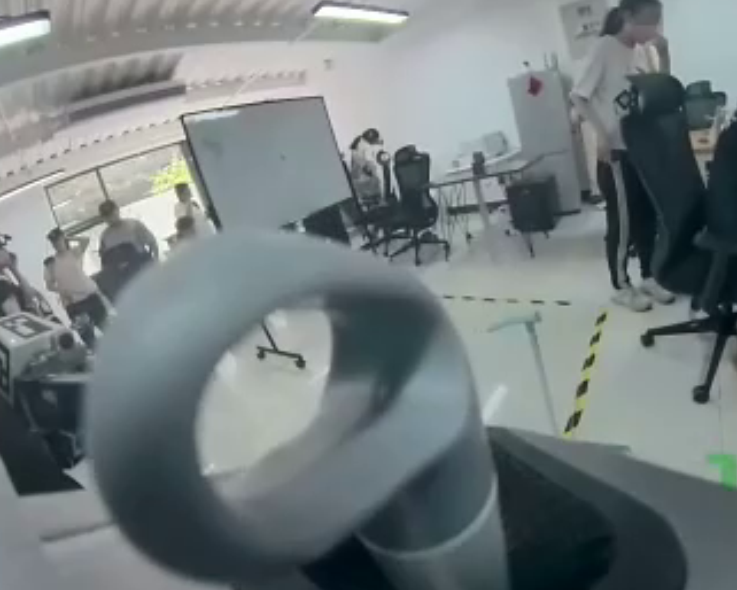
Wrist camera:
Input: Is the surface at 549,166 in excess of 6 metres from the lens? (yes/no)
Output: No
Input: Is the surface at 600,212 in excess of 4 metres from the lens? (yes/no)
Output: No
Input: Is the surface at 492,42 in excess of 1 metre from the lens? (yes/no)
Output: Yes
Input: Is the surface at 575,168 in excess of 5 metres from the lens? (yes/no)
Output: No
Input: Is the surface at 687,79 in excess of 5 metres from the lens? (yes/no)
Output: No
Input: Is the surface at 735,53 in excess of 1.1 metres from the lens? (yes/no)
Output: Yes
